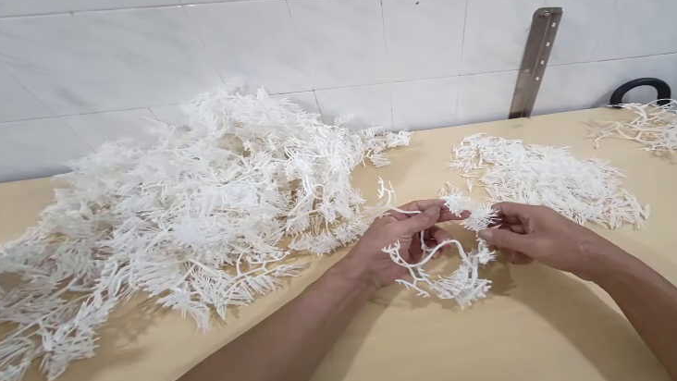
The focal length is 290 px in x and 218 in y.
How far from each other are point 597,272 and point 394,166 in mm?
346

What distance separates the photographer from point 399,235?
0.328 meters

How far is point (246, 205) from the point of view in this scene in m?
0.383

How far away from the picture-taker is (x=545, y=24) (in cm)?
41.8

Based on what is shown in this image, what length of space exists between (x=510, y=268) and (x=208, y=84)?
0.605 m

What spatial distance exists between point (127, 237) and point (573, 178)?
0.638 m

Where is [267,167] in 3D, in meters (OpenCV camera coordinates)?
(-0.104, -0.048, 0.462)

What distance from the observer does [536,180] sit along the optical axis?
416 mm

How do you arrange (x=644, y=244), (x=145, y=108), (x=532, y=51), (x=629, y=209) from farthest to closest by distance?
(x=145, y=108) → (x=532, y=51) → (x=629, y=209) → (x=644, y=244)

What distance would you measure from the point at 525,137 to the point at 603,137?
146 mm

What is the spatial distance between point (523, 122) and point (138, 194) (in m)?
0.728

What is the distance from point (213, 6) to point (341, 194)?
1.394ft

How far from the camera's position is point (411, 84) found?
54.2 cm

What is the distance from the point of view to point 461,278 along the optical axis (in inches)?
12.30

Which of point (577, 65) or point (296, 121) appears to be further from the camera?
point (577, 65)

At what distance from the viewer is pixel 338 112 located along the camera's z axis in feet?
1.926

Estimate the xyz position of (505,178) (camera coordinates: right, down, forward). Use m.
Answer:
(0.275, -0.022, 0.450)

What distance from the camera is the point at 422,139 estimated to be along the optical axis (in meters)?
0.577

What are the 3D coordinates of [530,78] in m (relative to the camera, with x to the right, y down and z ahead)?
(0.402, -0.305, 0.515)

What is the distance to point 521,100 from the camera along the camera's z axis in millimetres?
565

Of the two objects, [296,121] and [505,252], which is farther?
[296,121]

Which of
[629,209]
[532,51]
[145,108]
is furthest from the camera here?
[145,108]
